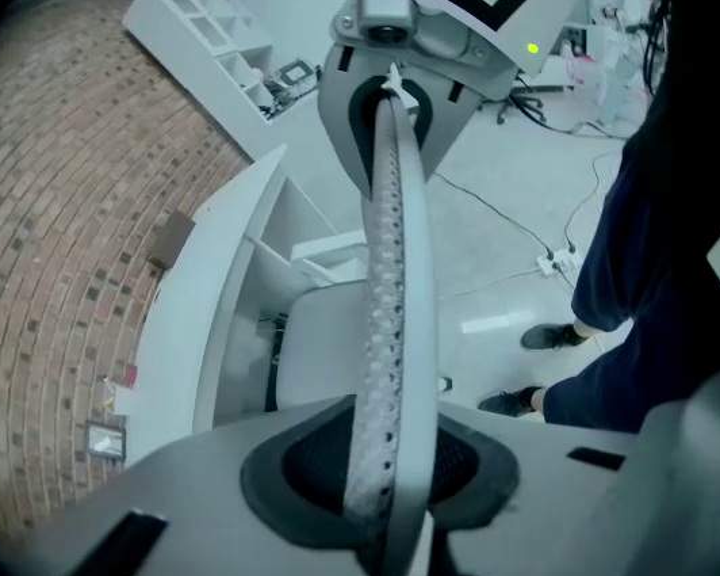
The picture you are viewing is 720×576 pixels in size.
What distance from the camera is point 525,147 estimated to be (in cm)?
100.9

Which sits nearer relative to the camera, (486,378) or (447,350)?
(486,378)

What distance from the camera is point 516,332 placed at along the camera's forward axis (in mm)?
672

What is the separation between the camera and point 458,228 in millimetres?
986

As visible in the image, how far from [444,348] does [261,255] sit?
755mm

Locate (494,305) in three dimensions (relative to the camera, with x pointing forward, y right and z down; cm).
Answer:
(75.8, 56.5, 7.0)

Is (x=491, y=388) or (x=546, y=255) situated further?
(x=546, y=255)

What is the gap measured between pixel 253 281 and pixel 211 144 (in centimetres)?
92.6

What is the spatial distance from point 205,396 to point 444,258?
102.1cm

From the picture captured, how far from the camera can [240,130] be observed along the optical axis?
0.938 meters

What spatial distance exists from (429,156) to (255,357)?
3.529ft

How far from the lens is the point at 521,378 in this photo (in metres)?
0.594

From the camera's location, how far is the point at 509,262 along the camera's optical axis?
796 mm

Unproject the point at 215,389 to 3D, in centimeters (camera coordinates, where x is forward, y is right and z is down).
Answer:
(34.5, -29.8, 20.4)

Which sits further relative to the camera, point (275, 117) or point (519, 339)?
point (275, 117)

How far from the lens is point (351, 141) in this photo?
12.2 cm

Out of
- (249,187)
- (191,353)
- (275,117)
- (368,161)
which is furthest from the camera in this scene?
(275,117)

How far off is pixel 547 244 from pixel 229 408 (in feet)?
5.177

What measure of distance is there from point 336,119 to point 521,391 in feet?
2.831

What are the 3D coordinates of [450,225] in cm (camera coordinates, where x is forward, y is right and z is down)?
(101.4, 47.7, -33.7)

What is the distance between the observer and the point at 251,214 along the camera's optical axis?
0.438 meters

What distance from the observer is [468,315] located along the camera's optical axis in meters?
0.794

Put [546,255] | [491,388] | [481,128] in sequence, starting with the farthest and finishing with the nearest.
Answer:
[481,128]
[546,255]
[491,388]
